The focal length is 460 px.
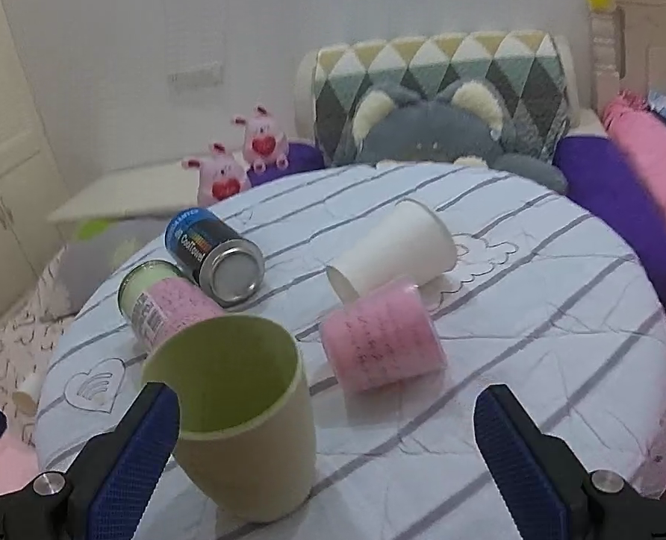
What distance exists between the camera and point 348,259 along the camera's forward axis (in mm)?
347

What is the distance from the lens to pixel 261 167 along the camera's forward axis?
107.7cm

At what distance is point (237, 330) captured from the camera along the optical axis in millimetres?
230

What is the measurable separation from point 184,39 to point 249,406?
58.82 inches

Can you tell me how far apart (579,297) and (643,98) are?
1.09 m

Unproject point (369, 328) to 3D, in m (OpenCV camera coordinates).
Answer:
(0.022, 0.035, 0.276)

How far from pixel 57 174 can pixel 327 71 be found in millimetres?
1509

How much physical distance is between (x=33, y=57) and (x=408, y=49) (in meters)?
1.65

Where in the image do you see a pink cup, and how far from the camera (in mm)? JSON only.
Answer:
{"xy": [384, 346], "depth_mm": 272}

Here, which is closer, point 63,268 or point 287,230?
point 287,230

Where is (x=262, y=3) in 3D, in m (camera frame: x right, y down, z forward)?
(-0.213, -0.819, 1.233)

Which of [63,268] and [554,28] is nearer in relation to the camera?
[554,28]

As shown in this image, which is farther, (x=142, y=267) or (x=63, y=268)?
(x=63, y=268)

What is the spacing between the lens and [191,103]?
152.4cm

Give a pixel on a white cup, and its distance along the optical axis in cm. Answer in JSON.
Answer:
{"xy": [395, 250], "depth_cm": 34.0}

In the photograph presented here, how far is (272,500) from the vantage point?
21.1 cm

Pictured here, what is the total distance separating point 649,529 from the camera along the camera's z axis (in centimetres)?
5.6

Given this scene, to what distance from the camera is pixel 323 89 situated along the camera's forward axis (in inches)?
46.16

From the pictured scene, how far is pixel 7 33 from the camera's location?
1506mm
